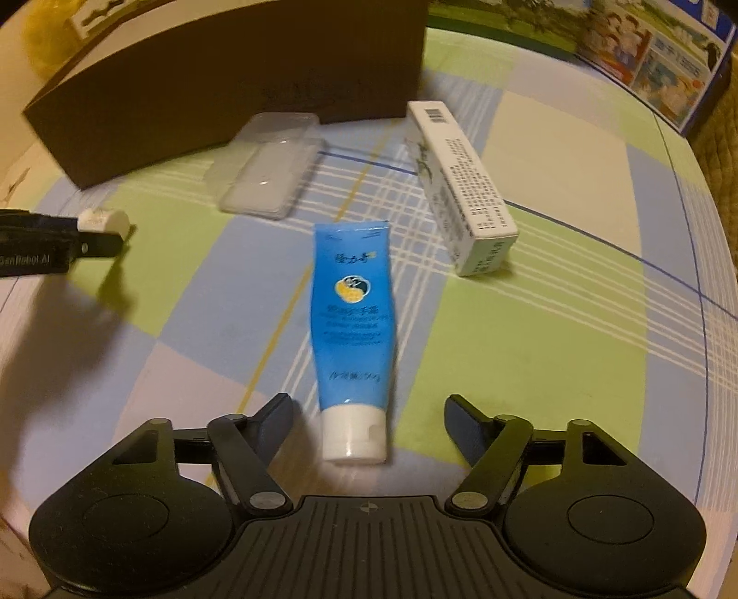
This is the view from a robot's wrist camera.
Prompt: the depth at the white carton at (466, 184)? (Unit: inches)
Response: about 6.9 inches

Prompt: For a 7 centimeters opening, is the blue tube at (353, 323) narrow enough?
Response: yes

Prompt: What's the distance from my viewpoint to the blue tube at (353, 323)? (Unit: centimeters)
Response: about 17.1 centimeters

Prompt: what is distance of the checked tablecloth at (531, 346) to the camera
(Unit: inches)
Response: about 7.0 inches

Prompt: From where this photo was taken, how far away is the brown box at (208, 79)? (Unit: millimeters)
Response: about 187 millimeters

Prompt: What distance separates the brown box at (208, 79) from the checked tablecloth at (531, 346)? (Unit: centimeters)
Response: about 28.3 centimeters

